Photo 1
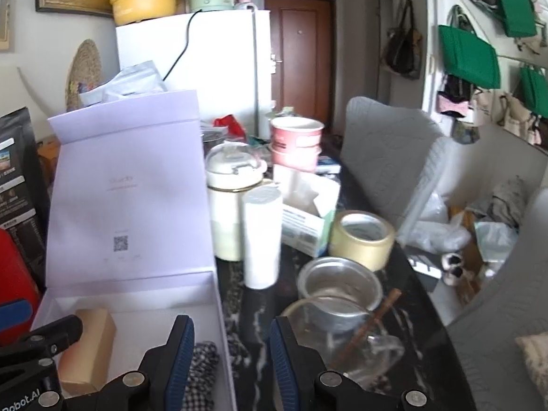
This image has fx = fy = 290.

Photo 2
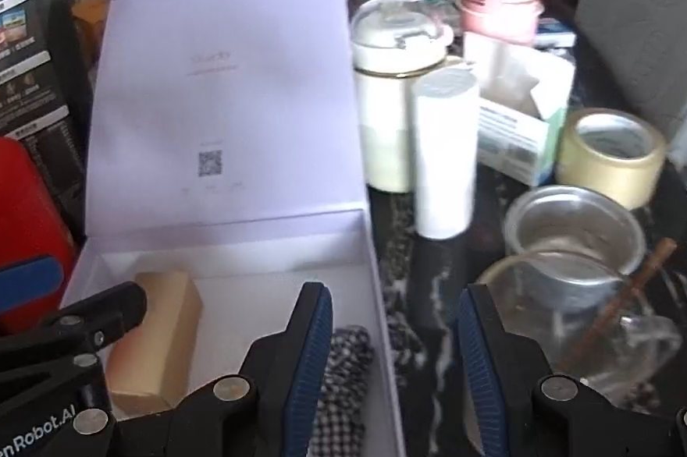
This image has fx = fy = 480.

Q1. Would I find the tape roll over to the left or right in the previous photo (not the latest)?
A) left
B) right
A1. B

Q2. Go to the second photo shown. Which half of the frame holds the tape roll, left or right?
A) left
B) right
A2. B

